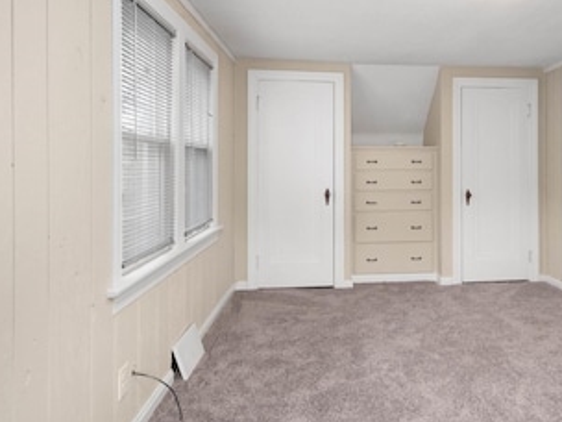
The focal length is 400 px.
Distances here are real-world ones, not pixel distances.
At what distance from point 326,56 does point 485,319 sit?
254 cm

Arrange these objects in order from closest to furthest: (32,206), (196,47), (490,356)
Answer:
1. (32,206)
2. (490,356)
3. (196,47)

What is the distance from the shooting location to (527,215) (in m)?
3.42

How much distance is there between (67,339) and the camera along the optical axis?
1.53m

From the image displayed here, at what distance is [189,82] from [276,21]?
27.3 inches

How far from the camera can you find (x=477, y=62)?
10.5 feet

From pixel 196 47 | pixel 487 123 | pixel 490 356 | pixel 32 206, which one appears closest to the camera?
pixel 32 206

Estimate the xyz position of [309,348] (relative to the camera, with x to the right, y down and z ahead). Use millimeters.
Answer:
(245, 852, 2638)

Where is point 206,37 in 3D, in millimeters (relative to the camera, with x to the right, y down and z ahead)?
(-457, -1239, 2940)

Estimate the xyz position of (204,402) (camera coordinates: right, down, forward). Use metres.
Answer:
(-0.30, 0.90, 2.18)

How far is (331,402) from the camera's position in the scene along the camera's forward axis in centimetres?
203

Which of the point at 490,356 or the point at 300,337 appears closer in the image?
the point at 490,356

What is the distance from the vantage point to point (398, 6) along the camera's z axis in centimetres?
218

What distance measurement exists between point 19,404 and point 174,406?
977 mm

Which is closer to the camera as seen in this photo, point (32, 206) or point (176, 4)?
point (32, 206)

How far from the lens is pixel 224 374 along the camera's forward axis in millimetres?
2435

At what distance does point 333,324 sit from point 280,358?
573mm

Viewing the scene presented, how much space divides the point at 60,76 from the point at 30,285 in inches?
24.5

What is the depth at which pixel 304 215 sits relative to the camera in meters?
3.83

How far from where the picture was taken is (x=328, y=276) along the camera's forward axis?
3841 millimetres

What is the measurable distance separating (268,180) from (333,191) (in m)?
0.60

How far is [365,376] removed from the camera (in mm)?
2217

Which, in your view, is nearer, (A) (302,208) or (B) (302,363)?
(B) (302,363)
